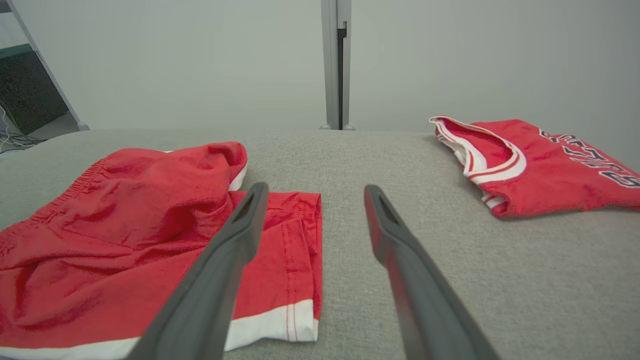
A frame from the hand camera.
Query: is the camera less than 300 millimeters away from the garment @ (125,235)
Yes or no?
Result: yes
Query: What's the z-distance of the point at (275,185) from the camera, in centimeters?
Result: Close to 28 centimeters.
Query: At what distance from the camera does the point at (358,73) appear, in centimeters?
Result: That's 62 centimeters.
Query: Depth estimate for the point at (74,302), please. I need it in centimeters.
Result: Estimated at 16 centimeters.
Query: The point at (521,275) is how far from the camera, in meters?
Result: Close to 0.18 meters.
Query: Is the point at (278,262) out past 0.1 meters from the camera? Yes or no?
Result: yes
